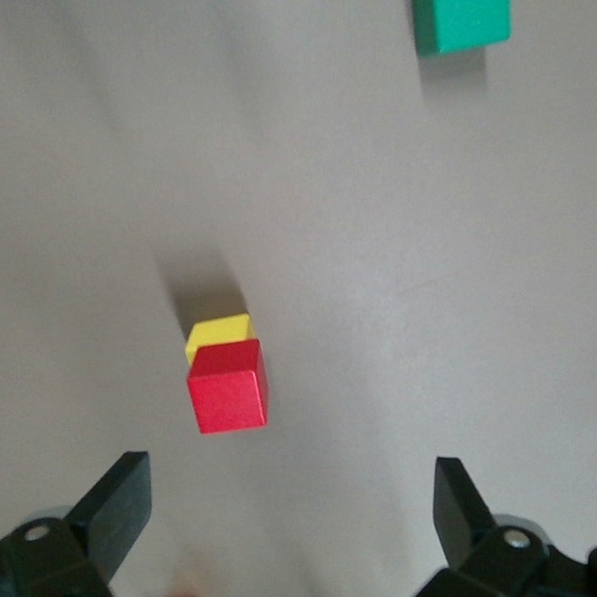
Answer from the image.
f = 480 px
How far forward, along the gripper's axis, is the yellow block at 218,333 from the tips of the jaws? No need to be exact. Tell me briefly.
Approx. 24 centimetres.
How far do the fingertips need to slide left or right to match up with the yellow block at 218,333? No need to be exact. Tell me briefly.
8 centimetres to the left, roughly.
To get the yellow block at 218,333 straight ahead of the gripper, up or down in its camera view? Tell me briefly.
Up, in its own frame.
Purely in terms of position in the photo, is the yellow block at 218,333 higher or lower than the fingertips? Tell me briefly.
The yellow block at 218,333 is higher in the photo.
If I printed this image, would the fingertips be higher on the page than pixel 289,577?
Yes.
